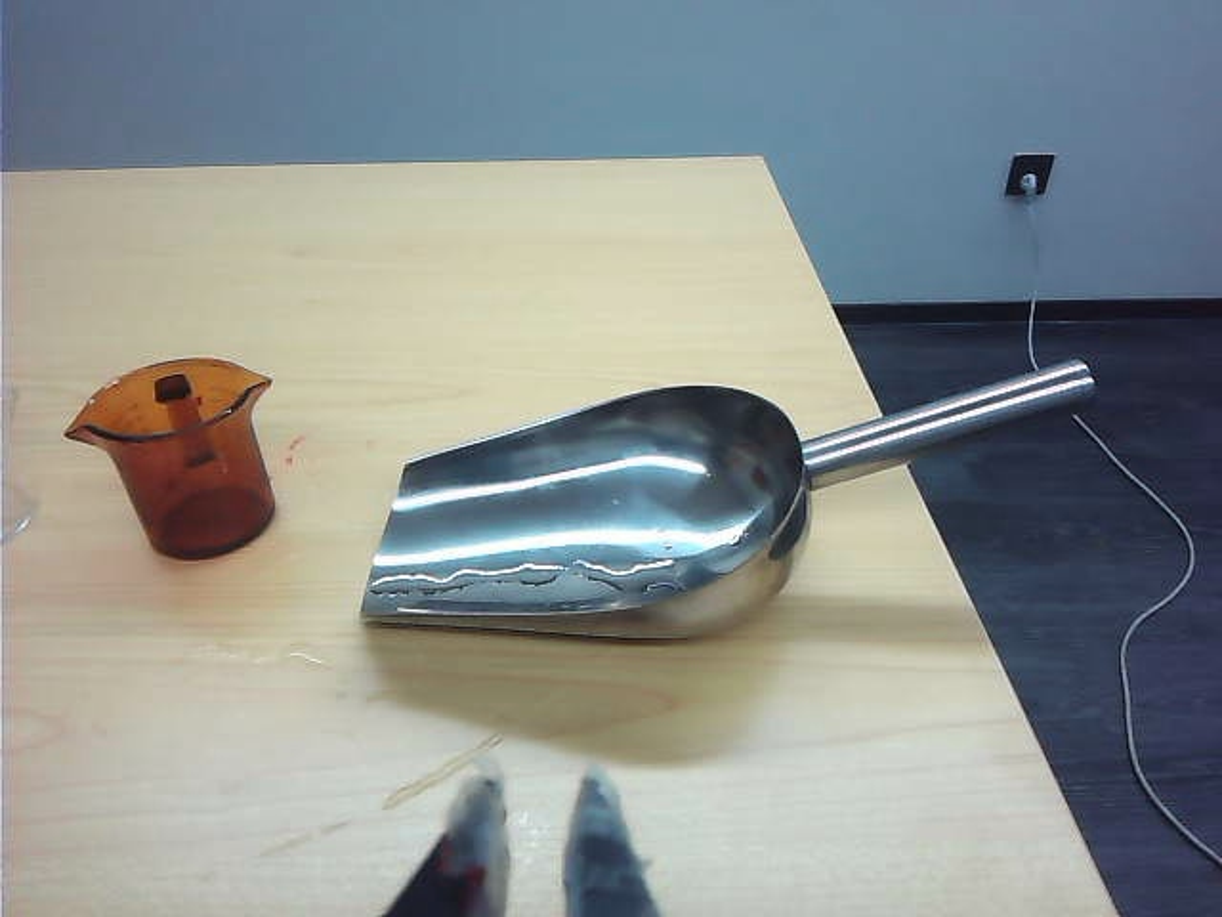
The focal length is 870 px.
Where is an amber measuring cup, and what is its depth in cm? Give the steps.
Location: (146, 430)
Opposite edges: (138, 369), (263, 528)
Apparent size = sqrt((263 - 138)**2 + (528 - 369)**2) = 202 px
Actual size ~ 7.8 cm
Depth = focal length * actual size / apparent size = 870 * 7.8 / 202 = 33.6 cm
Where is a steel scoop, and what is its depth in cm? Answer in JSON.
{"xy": [642, 514], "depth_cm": 33.7}
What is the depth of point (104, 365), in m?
0.47
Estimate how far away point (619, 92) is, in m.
1.72
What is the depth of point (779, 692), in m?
0.29
